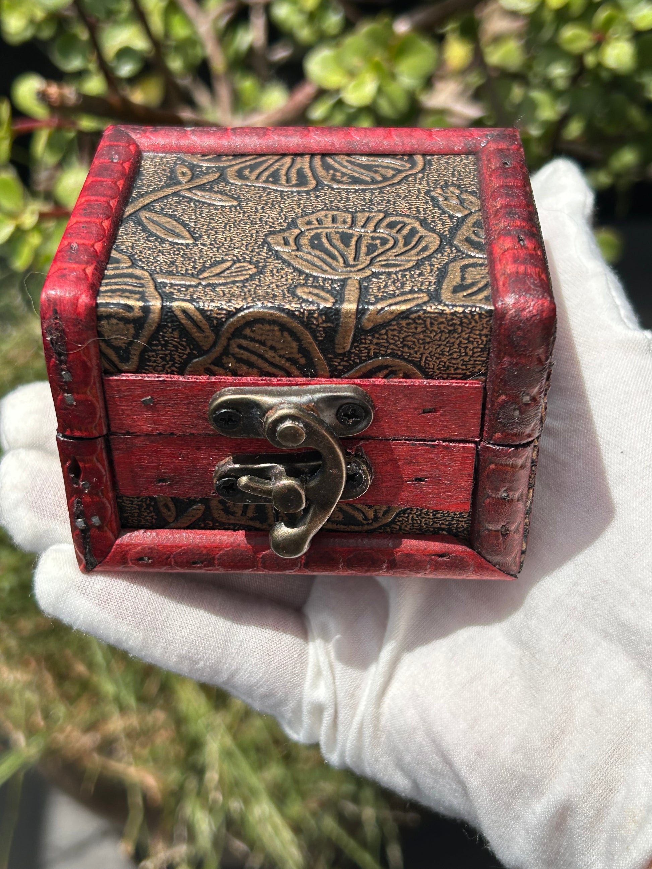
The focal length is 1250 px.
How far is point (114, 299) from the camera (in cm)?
19.8
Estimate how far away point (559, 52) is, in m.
0.29
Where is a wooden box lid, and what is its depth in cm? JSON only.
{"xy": [303, 311], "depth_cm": 19.6}
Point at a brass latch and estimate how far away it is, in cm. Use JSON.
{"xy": [301, 469], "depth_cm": 20.9}
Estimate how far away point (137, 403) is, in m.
0.20
